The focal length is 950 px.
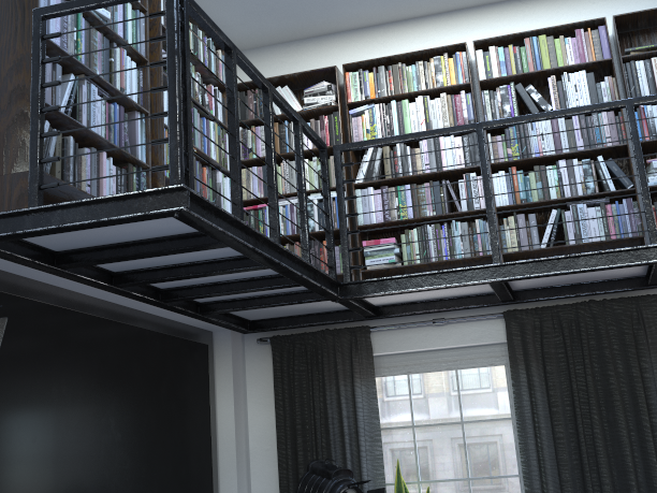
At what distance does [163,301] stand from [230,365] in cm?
124

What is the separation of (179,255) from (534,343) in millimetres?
2555

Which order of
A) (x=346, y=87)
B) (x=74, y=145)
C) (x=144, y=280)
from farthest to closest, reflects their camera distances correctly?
(x=346, y=87) → (x=144, y=280) → (x=74, y=145)

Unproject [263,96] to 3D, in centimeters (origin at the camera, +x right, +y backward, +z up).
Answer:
(-32, -462, 74)

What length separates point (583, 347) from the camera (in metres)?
5.86

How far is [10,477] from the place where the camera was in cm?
400

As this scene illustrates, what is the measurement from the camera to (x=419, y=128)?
6239 millimetres

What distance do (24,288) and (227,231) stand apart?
1092 millimetres

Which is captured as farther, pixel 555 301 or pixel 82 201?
pixel 555 301

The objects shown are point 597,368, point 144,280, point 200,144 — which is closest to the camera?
point 144,280

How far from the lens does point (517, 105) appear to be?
620 centimetres

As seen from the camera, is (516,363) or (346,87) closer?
(516,363)

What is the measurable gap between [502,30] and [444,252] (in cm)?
166

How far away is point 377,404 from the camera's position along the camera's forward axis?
6.19 meters

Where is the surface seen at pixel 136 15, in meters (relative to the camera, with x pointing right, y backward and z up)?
(-0.98, -4.78, 1.18)

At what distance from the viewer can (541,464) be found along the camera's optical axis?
5.80 m

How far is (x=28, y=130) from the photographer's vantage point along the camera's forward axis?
3.69 metres

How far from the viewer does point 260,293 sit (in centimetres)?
554

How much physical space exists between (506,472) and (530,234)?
149 cm

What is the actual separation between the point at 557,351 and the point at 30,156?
3.59 meters

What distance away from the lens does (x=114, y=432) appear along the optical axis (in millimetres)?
4894

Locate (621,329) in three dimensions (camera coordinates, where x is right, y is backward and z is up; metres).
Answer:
(1.76, -5.82, -0.49)

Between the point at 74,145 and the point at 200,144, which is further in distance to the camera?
the point at 200,144
